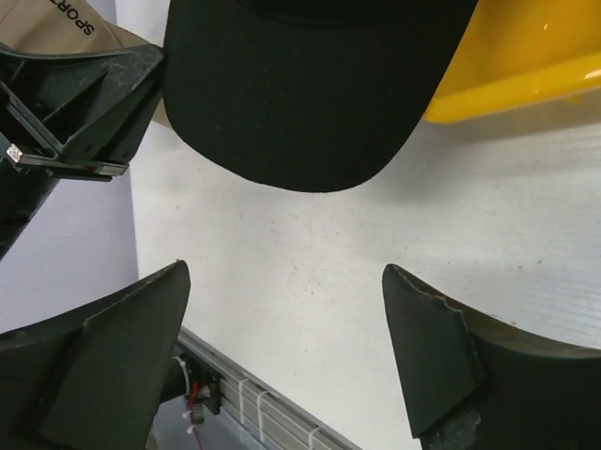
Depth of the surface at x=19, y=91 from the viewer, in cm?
21.5
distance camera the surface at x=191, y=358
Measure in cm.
61.6
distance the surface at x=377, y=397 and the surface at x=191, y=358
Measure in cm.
39.9
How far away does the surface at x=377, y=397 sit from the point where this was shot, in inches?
12.4
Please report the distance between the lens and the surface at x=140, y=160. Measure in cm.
74.1
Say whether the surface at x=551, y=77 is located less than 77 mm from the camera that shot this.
no
